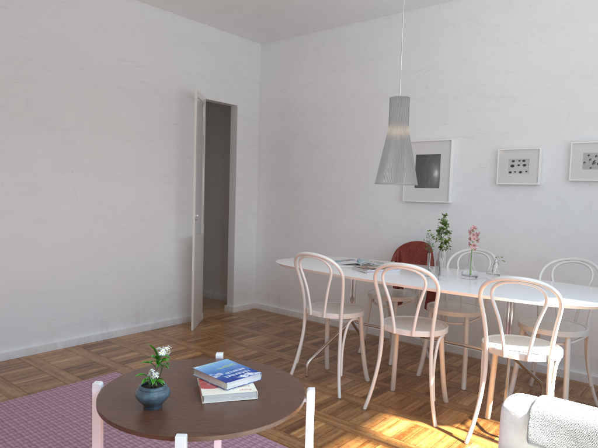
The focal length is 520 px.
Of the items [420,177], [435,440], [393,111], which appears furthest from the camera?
[420,177]

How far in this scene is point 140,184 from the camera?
460 cm

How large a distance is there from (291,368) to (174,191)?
208 cm

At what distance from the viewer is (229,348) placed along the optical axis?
14.0 feet

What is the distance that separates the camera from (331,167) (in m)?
5.09

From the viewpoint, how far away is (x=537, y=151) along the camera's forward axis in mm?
3828

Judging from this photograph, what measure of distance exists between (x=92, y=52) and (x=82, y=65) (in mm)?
141

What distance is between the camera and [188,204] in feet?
16.5

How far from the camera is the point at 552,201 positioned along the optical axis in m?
3.82

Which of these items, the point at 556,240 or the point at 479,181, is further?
the point at 479,181

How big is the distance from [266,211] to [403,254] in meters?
1.83

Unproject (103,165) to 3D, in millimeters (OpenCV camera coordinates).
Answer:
(-1630, -560, 4321)

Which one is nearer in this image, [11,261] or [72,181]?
[11,261]

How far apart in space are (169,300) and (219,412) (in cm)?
365

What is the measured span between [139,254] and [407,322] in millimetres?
2576

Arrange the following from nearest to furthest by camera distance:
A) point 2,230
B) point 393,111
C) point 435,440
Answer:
1. point 435,440
2. point 393,111
3. point 2,230

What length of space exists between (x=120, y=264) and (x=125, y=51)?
1.82m

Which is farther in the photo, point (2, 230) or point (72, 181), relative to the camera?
point (72, 181)

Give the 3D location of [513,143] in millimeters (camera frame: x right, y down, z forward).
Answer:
(1650, -687, 3980)

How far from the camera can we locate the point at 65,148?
4.06m

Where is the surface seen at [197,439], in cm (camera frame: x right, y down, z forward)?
(-25, 51, 128)

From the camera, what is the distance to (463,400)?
3312 millimetres

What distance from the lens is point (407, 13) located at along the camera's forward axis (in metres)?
4.51
